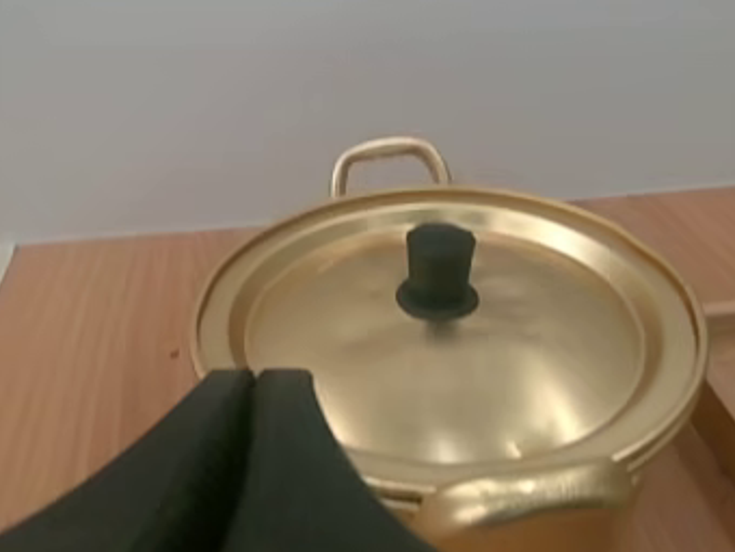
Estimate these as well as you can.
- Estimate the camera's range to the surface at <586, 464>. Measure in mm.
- Approximately 200 mm
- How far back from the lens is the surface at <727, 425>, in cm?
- Approximately 31.8 cm
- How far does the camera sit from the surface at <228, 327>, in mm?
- Approximately 279 mm
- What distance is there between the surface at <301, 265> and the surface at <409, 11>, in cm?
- Approximately 18.8 cm
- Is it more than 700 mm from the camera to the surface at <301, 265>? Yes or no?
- No
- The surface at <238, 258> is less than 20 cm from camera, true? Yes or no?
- No
